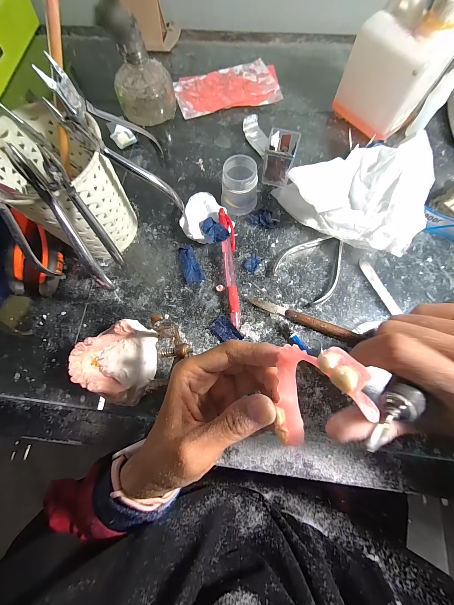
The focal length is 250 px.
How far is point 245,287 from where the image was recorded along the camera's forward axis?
0.274 m

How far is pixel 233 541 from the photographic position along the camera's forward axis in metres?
0.249

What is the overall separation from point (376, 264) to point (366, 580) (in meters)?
0.306

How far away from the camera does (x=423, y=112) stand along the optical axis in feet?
0.991

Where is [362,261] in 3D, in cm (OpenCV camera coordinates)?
(15.2, -4.6, 27.7)

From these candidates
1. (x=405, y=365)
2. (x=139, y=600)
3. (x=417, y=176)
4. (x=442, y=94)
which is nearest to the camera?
(x=405, y=365)

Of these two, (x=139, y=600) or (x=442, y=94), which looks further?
(x=442, y=94)

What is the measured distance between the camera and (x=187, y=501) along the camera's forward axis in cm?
25.6

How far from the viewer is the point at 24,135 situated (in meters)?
0.223

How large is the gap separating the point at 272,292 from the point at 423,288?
0.164 metres

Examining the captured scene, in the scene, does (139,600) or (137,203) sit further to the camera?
(137,203)

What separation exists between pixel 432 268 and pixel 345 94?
0.244m

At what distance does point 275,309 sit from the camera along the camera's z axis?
0.262 m

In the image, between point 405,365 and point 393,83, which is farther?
point 393,83

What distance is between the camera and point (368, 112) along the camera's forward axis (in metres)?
0.308

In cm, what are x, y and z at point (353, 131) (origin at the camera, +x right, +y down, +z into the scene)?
(17.3, -23.3, 33.6)

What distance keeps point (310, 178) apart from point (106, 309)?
0.254 metres

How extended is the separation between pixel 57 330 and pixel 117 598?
0.225 m

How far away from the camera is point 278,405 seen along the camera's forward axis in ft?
0.442

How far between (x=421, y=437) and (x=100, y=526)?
1.004 ft

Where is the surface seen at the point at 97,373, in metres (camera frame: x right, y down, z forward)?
(-0.125, 0.069, 0.238)

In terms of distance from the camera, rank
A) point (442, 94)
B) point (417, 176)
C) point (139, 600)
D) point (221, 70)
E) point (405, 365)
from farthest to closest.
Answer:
1. point (221, 70)
2. point (442, 94)
3. point (417, 176)
4. point (139, 600)
5. point (405, 365)

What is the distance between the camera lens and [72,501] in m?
0.261
